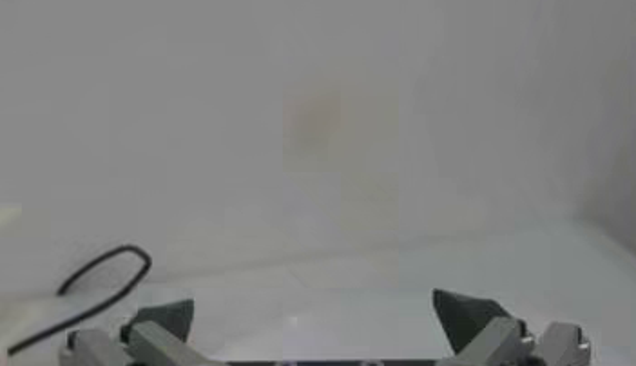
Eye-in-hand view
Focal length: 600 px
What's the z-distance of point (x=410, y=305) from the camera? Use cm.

49.9 centimeters, roughly.

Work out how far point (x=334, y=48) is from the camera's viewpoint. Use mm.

Somewhere near 590 millimeters.

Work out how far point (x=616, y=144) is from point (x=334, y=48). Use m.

It comes to 0.307 meters.

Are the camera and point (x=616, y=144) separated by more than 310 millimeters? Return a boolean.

true

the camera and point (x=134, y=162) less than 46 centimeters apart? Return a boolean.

false

